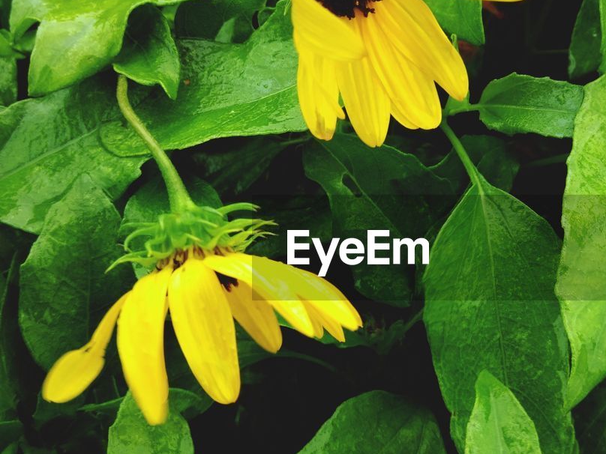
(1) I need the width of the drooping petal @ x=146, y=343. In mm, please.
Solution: 7
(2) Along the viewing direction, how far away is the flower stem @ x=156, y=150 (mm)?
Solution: 244
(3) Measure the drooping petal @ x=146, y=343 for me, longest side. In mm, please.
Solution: 24
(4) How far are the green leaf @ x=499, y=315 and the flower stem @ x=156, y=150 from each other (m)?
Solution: 0.073
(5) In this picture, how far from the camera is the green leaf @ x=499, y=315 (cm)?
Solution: 25.7
